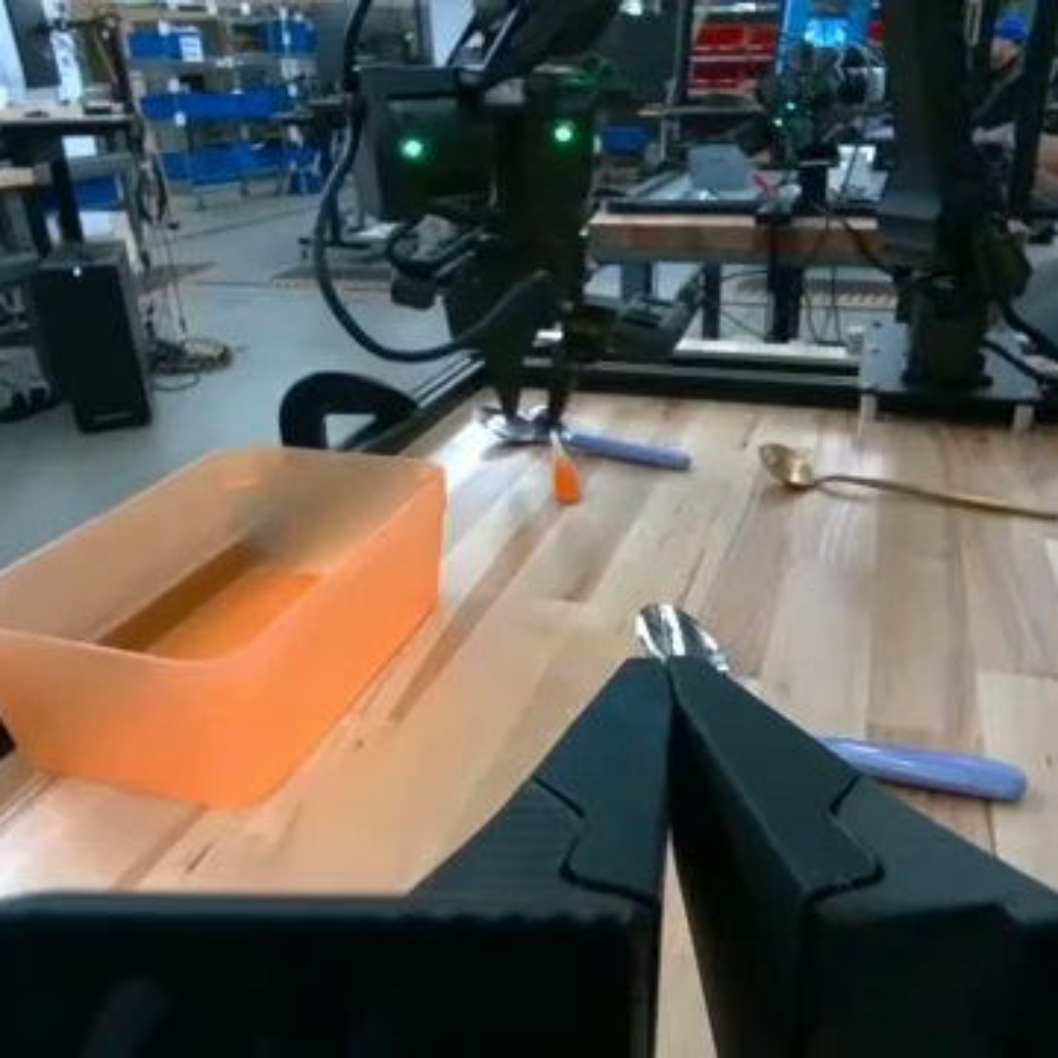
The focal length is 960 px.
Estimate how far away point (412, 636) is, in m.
0.443
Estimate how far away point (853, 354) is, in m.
0.796
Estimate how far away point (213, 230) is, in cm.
539.3
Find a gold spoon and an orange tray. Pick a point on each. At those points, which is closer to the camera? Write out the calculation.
Gold spoon: pixel (792, 468), depth ≈ 59.6 cm
Orange tray: pixel (263, 586), depth ≈ 48.2 cm
Compare the depths: 48.2 < 59.6
Closer: orange tray
